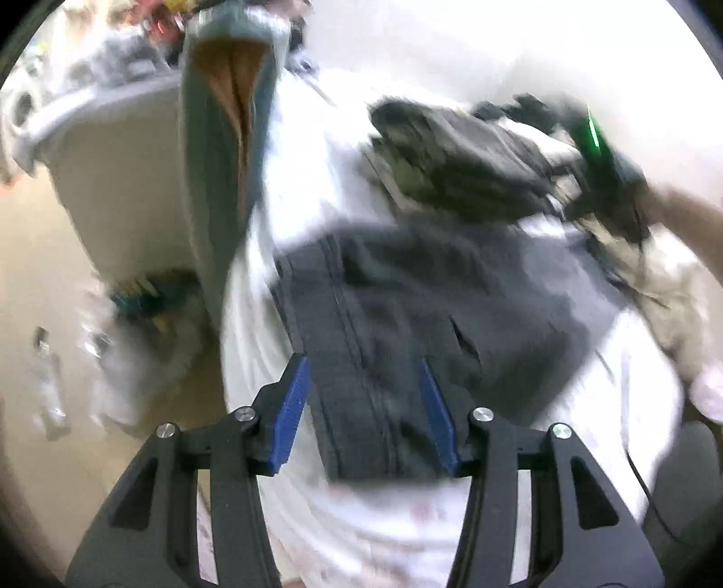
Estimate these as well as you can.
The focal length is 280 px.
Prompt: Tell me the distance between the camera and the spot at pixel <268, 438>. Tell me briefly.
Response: That's 70 millimetres.

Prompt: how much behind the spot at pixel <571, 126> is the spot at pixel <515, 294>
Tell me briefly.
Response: It's 177 millimetres farther away.

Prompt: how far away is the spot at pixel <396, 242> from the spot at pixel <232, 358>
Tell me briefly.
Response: Best guess: 180 millimetres.

